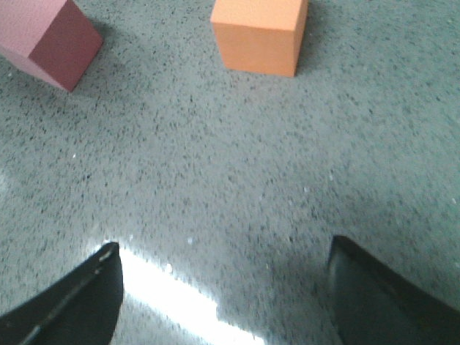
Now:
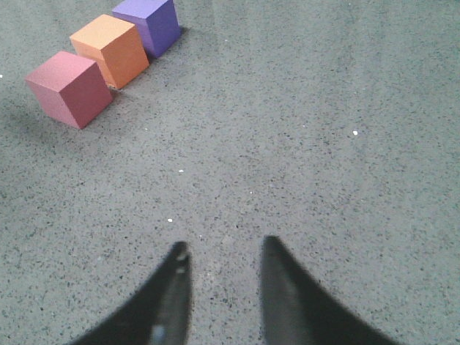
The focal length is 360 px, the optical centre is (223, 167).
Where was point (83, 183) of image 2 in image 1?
[88, 178]
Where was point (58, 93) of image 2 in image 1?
[28, 59]
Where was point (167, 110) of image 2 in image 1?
[180, 59]
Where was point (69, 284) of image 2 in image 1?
hidden
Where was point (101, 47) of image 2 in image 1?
out of view
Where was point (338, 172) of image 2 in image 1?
[424, 159]
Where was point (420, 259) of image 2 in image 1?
out of view
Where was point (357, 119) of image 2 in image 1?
[450, 67]
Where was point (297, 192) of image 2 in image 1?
[368, 190]
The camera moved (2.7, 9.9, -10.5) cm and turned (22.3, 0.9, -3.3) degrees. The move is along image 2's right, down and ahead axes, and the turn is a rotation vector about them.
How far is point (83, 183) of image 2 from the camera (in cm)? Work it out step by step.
In image 1: (88, 178)
Lens distortion: small
With the camera's turn undone = (88, 178) rotated by (-22.3, -0.9, 3.3) degrees = (64, 319)
Parallax in y = 319 - 183 = 136 px
Pixels from centre = 319 - 167 = 152 px
Depth = (focal length × move down - pixels from centre × move ahead) / parallax = (360 × 9.9 - 152 × (-10.5)) / 136 = (3564 - (-1596)) / 136 = 5160 / 136 = 37.9 cm
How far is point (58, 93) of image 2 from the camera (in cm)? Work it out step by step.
In image 1: (28, 59)
Lens distortion: small
With the camera's turn undone = (28, 59) rotated by (-22.3, -0.9, 3.3) degrees = (32, 191)
Parallax in y = 191 - 93 = 98 px
Pixels from centre = 191 - 167 = 24 px
Depth = (focal length × move down - pixels from centre × move ahead) / parallax = (360 × 9.9 - 24 × (-10.5)) / 98 = (3564 - (-252)) / 98 = 3816 / 98 = 38.9 cm
